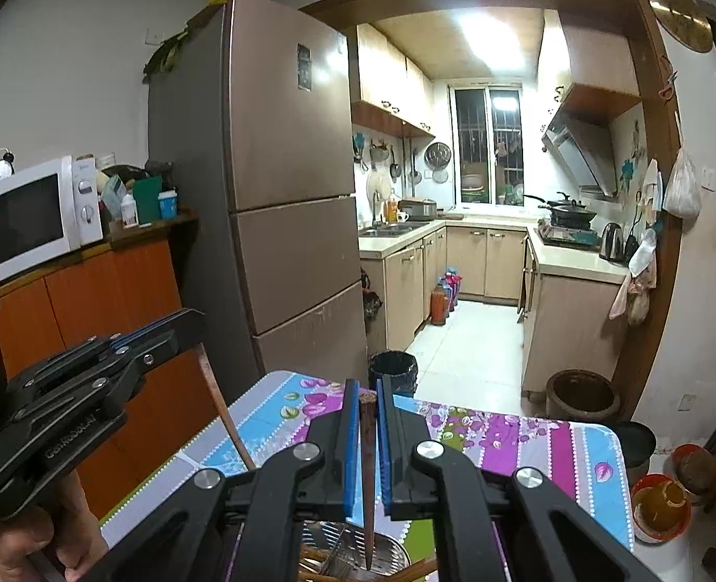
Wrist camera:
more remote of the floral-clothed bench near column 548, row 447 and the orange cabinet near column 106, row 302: The orange cabinet.
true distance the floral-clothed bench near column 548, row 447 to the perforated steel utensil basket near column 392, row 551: 14.2 inches.
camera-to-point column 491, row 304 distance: 114.0 inches.
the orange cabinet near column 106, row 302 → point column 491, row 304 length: 117.0 inches.
